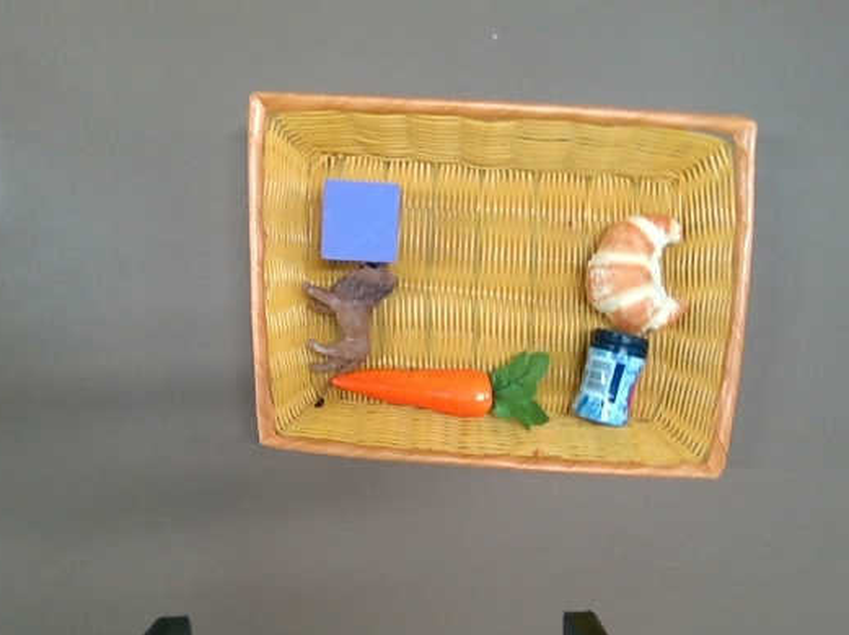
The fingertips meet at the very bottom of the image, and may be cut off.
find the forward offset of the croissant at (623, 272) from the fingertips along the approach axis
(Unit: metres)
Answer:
0.365 metres
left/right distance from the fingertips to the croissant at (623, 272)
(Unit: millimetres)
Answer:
Right: 178 millimetres
